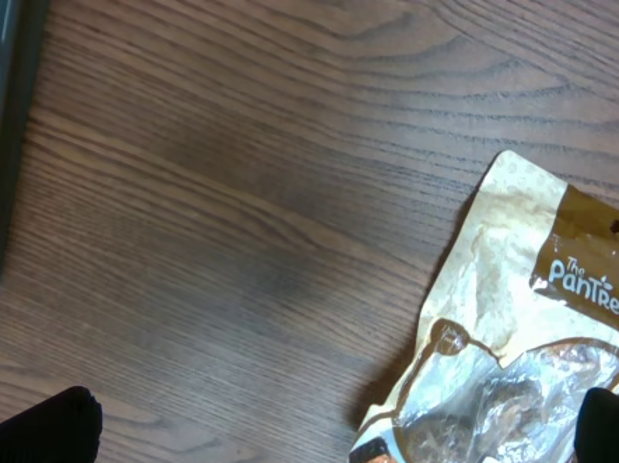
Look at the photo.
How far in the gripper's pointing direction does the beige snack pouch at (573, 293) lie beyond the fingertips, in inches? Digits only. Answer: 5.5
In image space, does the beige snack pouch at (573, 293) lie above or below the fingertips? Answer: above
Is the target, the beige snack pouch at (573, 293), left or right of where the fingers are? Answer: right
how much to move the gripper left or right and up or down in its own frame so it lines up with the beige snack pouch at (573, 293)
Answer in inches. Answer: right by 5.1 and down by 2.1
